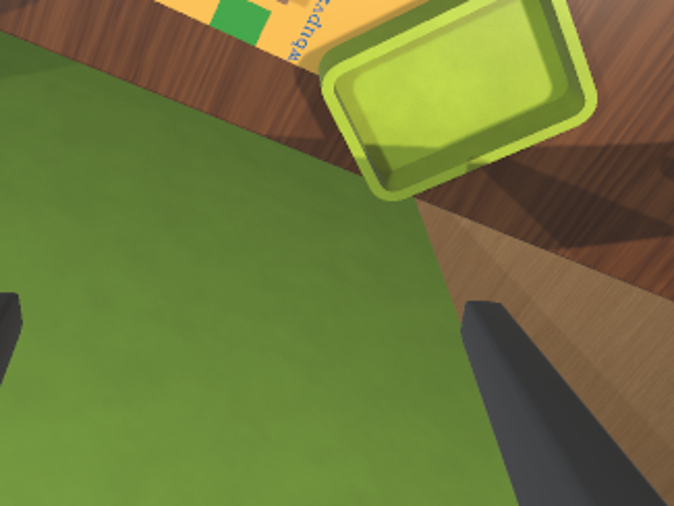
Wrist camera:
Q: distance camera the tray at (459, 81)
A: 40.2 centimetres
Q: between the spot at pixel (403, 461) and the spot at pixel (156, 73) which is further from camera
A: the spot at pixel (403, 461)
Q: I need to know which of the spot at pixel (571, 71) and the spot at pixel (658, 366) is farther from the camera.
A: the spot at pixel (658, 366)
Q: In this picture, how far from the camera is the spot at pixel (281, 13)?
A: 37.4 centimetres
